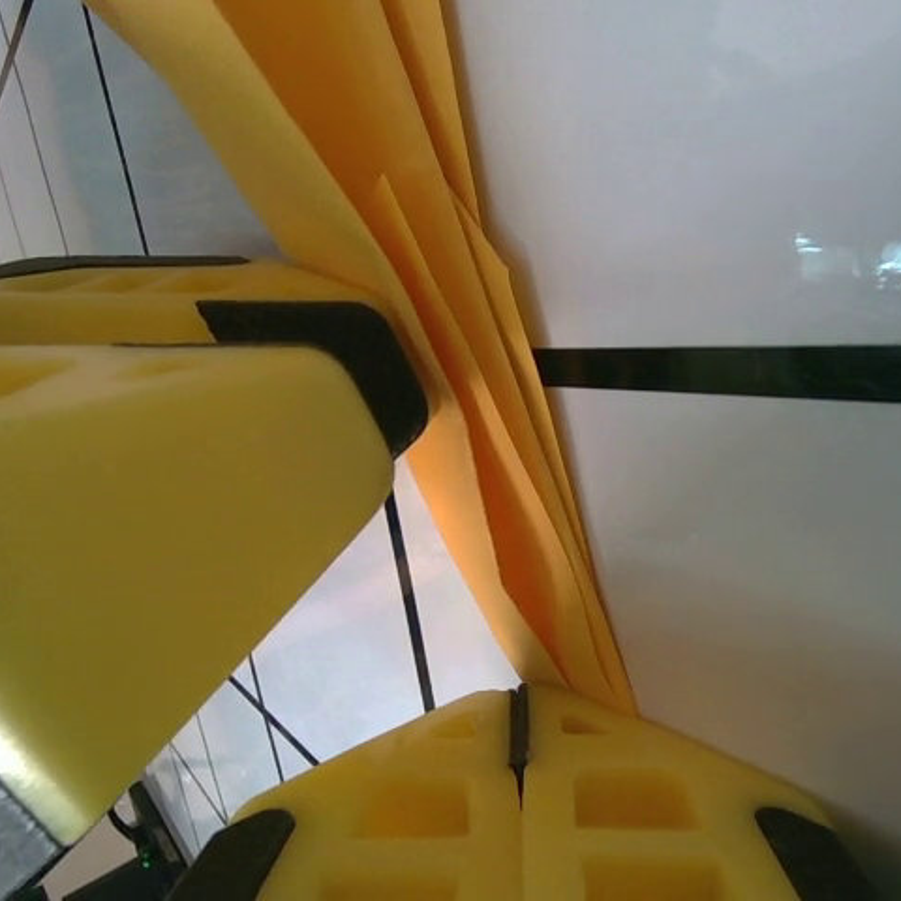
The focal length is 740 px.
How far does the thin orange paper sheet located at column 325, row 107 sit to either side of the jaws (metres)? Looks like 0.022 m left.
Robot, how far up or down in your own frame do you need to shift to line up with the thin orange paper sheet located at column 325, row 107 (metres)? Roughly 0.071 m up.
